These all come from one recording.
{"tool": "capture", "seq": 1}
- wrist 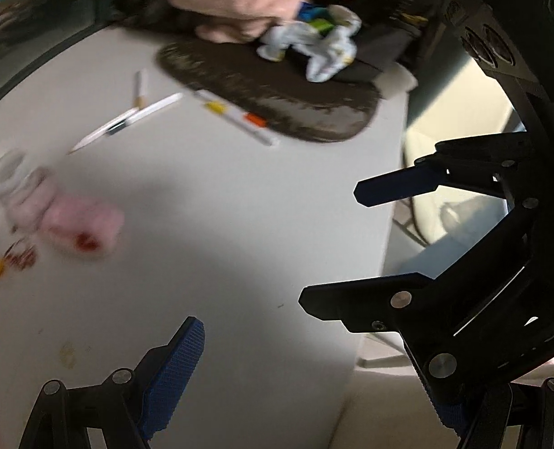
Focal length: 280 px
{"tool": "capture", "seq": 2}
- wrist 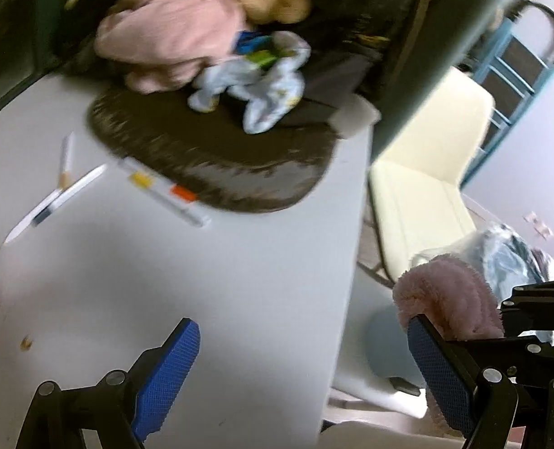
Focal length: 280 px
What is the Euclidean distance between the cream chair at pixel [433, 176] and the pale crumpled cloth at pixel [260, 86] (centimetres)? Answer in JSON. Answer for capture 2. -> {"value_cm": 74.5}
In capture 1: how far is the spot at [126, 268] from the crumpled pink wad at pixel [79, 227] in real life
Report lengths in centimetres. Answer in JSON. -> {"value_cm": 6.6}
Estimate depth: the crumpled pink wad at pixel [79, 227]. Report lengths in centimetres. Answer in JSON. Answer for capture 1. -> {"value_cm": 23.0}
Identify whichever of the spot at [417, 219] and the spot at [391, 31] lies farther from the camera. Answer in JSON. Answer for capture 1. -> {"value": "spot at [417, 219]"}
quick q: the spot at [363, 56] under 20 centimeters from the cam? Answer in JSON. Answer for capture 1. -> {"value": false}
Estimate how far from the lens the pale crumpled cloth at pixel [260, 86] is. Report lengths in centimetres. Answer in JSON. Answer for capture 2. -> {"value_cm": 37.8}
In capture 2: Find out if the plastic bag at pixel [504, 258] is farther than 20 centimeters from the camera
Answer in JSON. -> {"value": true}
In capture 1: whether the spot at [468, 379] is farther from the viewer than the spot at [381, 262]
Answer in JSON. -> {"value": false}
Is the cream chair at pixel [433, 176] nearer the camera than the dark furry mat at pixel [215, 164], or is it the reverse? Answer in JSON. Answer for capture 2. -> {"value": "dark furry mat"}
